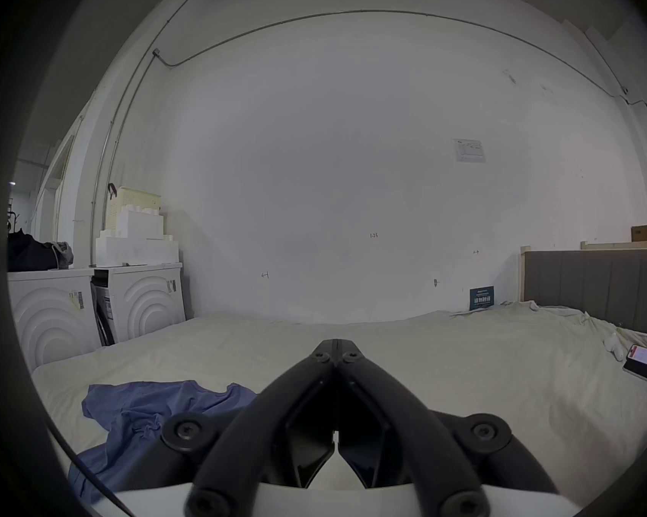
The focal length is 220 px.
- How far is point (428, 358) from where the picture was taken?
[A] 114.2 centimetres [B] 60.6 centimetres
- B
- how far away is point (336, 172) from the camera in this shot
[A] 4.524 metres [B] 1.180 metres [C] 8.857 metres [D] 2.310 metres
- B
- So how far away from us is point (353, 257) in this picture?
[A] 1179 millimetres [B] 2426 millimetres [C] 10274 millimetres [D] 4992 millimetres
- A
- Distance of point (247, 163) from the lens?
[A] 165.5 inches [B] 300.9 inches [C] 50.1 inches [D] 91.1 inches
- C
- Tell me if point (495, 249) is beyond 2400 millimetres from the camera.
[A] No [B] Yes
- A
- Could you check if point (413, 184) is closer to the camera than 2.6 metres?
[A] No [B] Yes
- B
